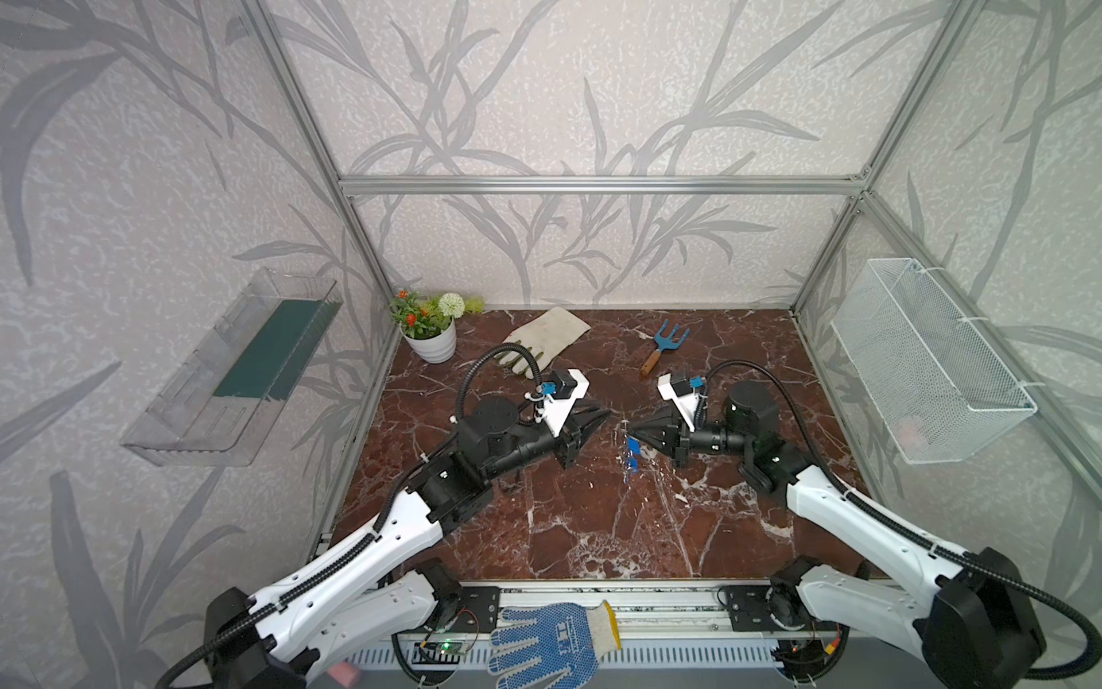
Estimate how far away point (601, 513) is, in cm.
86.6
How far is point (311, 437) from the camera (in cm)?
90.5
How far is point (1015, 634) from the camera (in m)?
0.419
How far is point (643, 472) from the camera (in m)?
0.925
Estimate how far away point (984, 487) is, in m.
0.711
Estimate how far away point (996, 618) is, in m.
0.431
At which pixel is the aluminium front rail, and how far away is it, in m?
(664, 629), 0.741 m
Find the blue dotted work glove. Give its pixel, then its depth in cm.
(574, 631), 72.5 cm
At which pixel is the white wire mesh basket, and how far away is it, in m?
(945, 391), 0.640 m
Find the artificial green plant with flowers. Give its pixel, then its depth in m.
(426, 315), 0.997 m
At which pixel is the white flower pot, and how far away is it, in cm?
(438, 348), 105.9 cm
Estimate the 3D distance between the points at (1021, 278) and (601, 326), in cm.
83.4
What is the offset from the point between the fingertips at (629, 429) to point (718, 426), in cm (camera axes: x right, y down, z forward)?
13.3, -1.6, -5.3
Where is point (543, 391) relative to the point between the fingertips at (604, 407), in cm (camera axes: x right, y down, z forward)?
-8.4, -3.9, -12.0
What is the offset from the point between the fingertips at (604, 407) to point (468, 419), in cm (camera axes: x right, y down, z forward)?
-17.2, -0.9, -15.3
